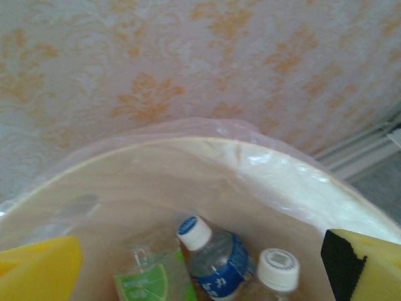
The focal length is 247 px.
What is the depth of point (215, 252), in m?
0.249
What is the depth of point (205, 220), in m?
0.260
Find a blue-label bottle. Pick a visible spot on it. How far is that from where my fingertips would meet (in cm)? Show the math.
Where the fingertips would meet: pixel (200, 242), depth ≈ 9.4 cm
Blue-label bottle: pixel (216, 260), depth ≈ 24.5 cm
Ahead = object depth − fingertip depth = 24.5 − 9.4 = 15.1 cm
Right of the fingertips ≈ 1.8 cm
Down from the fingertips ≈ 7.4 cm
Distance = √(ahead² + right² + down²) = √(15.1² + 1.8² + 7.4²) = 16.9 cm
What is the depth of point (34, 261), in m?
0.072
